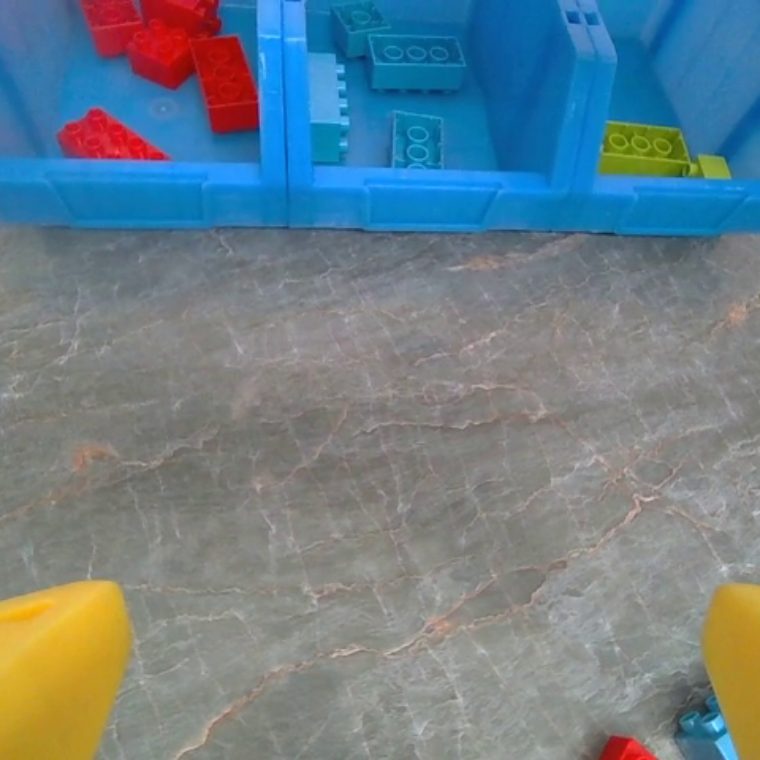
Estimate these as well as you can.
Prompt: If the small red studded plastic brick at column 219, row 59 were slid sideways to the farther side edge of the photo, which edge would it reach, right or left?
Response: right

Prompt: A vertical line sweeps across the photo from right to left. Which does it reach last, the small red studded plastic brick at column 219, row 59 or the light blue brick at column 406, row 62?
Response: the small red studded plastic brick

